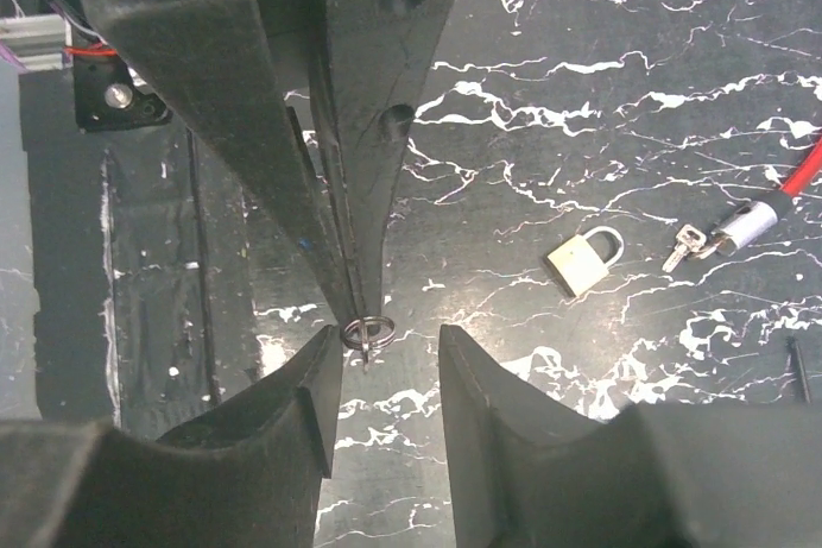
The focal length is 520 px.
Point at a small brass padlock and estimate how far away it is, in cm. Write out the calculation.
Position in the image: (583, 269)
Edges: (576, 236), (603, 277)
Size in the image = sqrt((603 - 576)**2 + (277 - 236)**2) = 49 px
Actual size ~ 3.6 cm
Depth = focal length * actual size / size in the image = 520 * 3.6 / 49 = 38.2 cm
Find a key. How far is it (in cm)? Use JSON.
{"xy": [691, 239], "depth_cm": 38.9}
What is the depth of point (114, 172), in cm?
38.6
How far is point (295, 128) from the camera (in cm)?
10.4
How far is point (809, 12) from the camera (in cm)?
42.8
